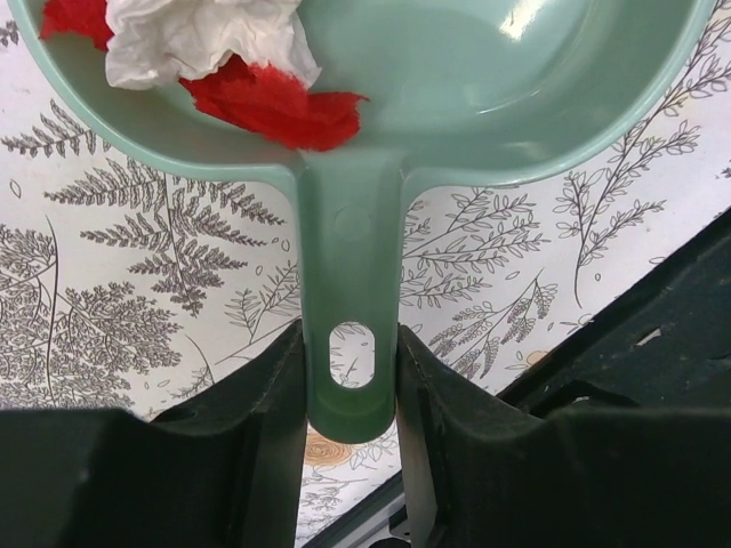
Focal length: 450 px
### If your eyes travel down the frame, which of the dustpan or the handle is the final one they meet?
the handle

### In the horizontal range covered by the handle and the dustpan, is the dustpan at the left or right end?
right

### After swapping the dustpan with the handle, is the dustpan on the right or left side of the handle, as seen by the camera?
left

